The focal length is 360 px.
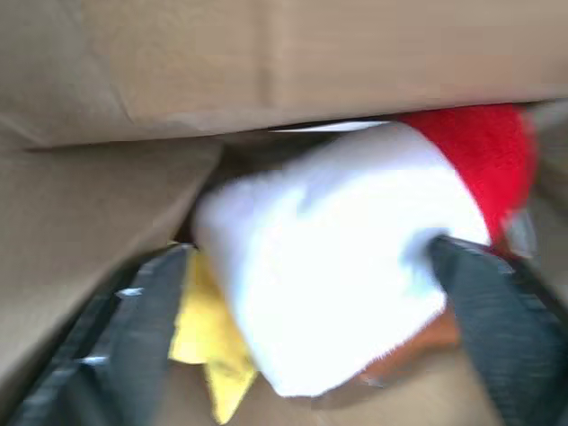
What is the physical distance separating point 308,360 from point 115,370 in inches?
2.48

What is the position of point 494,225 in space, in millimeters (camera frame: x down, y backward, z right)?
(4, -122, 72)

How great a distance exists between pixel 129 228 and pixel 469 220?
3.81 inches

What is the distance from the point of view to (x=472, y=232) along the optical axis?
11.0 cm

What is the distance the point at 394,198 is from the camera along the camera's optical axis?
10.1 cm

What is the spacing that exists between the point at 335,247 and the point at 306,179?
2.2 cm

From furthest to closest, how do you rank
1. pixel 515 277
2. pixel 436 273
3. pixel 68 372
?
pixel 436 273 → pixel 515 277 → pixel 68 372

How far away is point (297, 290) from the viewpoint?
103 mm

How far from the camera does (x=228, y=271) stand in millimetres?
108

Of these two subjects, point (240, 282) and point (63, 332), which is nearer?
point (63, 332)

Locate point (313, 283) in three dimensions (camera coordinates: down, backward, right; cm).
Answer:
(2.1, -10.4, 0.8)

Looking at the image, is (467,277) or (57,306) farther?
(467,277)

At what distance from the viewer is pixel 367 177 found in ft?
0.337

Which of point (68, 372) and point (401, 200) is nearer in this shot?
point (68, 372)

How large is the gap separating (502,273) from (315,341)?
0.056m

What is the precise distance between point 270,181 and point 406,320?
6.1 centimetres

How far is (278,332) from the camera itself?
10.5 cm

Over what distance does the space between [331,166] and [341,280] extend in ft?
0.114

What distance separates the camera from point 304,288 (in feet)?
0.340

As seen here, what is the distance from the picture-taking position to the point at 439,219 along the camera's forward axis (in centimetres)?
10.6

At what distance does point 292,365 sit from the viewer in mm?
107

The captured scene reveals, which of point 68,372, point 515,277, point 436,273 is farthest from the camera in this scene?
point 436,273

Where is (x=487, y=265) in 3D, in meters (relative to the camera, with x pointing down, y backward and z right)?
(0.012, -0.083, 0.047)
